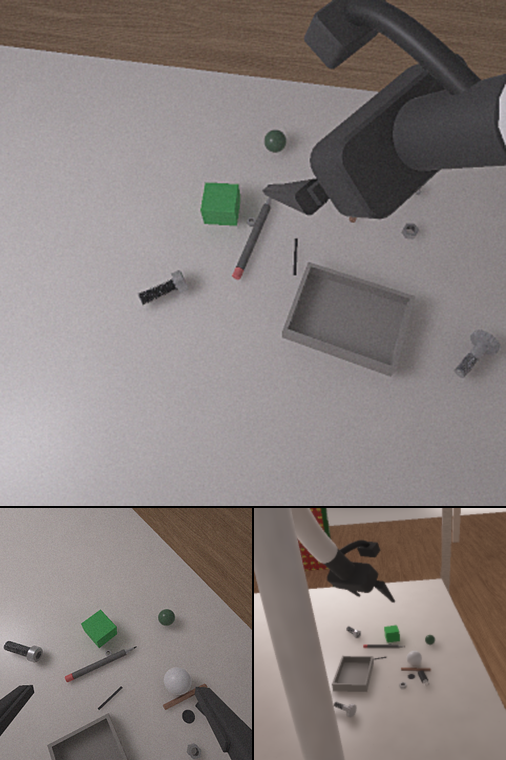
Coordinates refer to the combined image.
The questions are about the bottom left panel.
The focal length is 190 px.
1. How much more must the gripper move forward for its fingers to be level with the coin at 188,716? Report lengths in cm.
The coin at 188,716: 12.9 cm.
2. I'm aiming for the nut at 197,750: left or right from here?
That's right.
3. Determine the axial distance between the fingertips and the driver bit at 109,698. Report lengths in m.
It's 0.139 m.
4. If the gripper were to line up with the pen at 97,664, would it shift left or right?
Left.
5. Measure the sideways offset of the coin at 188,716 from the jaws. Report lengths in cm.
My estimate is 9.5 cm right.
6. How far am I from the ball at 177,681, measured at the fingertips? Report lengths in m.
It measures 0.170 m.
